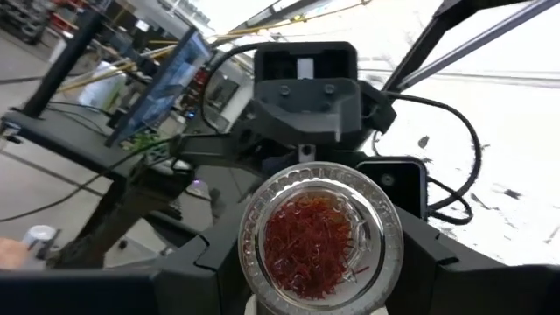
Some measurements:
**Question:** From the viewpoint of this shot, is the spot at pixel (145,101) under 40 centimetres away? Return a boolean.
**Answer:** false

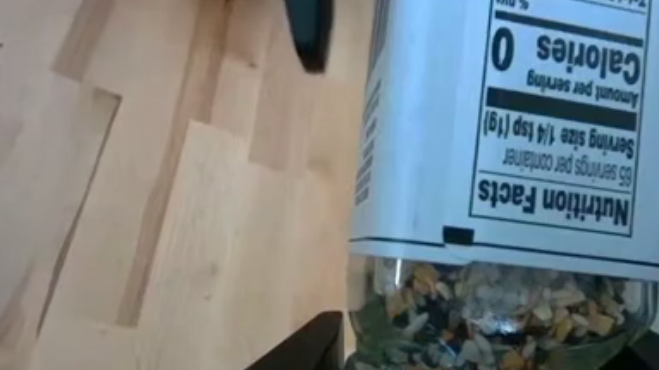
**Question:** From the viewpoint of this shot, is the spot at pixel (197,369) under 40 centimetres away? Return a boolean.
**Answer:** true

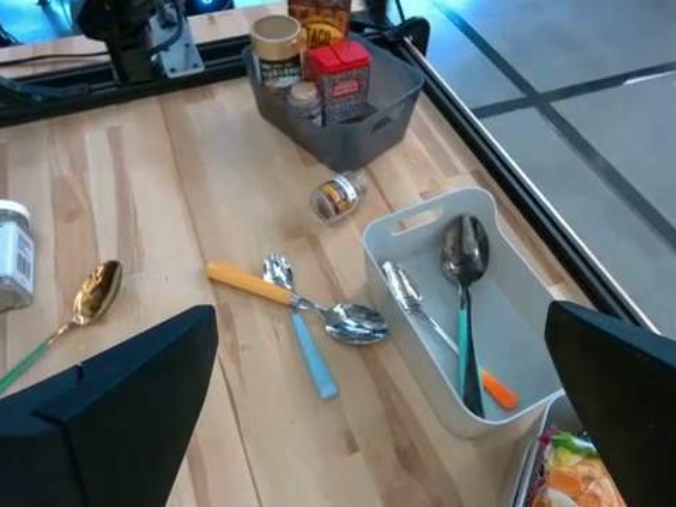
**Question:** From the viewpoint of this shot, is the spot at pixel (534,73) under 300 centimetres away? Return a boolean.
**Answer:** true

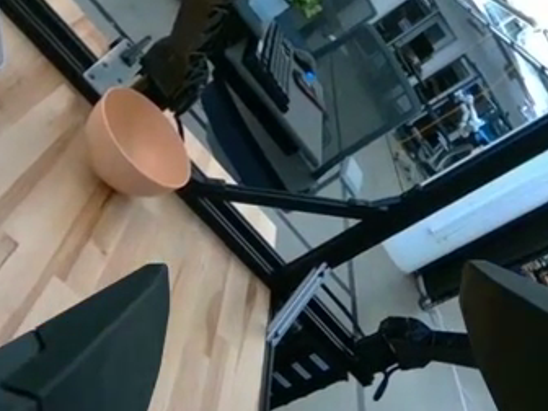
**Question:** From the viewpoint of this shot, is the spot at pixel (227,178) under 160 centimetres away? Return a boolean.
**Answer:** true

